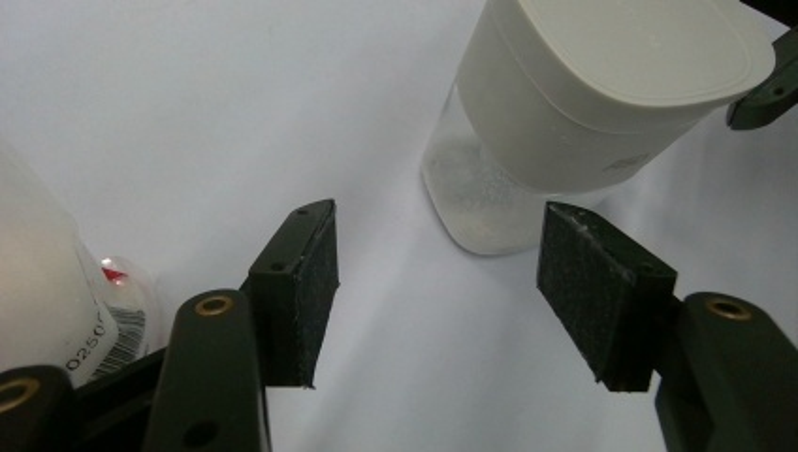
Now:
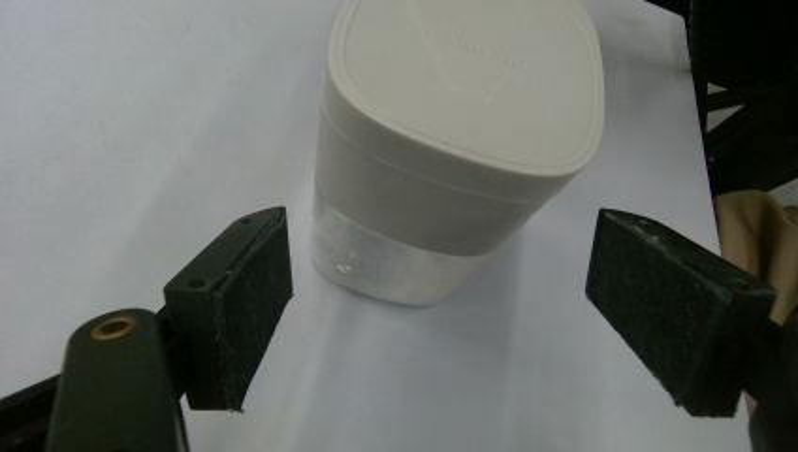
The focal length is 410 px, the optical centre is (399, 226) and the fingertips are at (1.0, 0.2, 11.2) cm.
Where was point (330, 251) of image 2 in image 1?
[443, 167]
